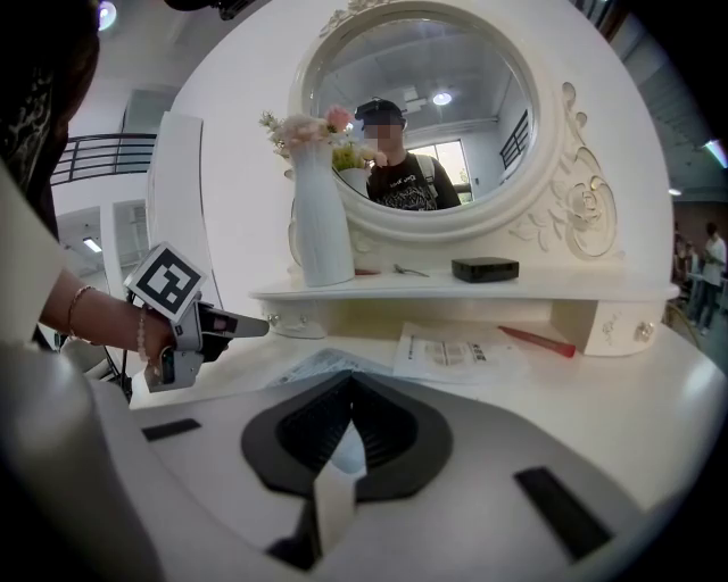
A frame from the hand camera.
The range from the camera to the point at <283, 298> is 26 cm.
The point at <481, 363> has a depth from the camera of 16 cm.
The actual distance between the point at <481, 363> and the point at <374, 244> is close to 25 cm.
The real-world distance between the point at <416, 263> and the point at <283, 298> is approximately 23 cm.
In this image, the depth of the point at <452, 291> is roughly 17 cm.
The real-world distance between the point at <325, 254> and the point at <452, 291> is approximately 18 cm.
